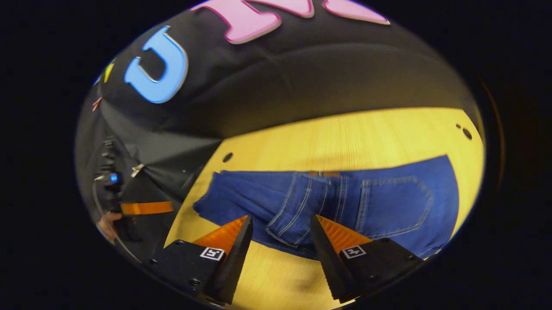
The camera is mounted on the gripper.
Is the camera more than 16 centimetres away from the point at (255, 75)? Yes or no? Yes
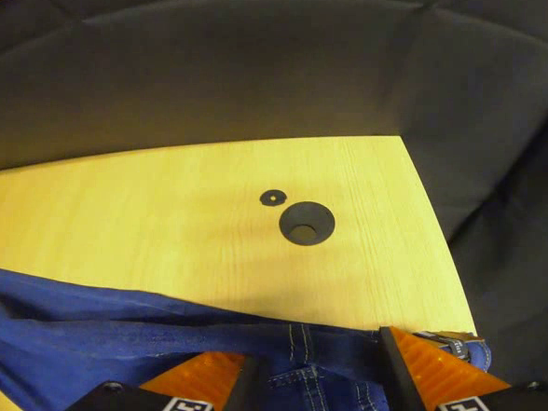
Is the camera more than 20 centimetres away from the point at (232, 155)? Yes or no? Yes
